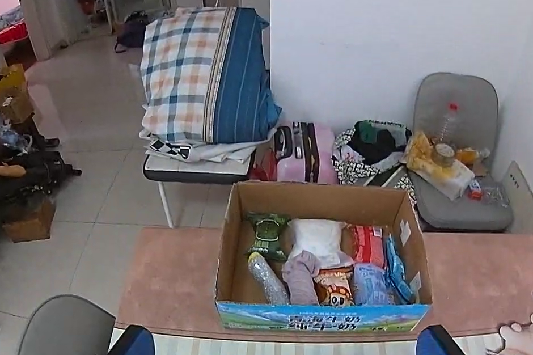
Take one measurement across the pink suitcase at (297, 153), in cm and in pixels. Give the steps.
Actual size ≈ 20.9 cm
Edges: (274, 153), (331, 153)
Apparent size = 331 - 274 = 57 px
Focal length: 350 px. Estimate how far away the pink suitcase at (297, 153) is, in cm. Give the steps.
Distance from the camera = focal length · actual size / apparent size = 350 · 20.9 / 57 = 128.3 cm
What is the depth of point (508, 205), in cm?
118.7
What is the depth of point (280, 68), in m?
1.229
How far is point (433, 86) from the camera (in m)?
1.194
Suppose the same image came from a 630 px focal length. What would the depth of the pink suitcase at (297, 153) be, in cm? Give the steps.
Distance from the camera = focal length · actual size / apparent size = 630 · 20.9 / 57 = 231.0 cm
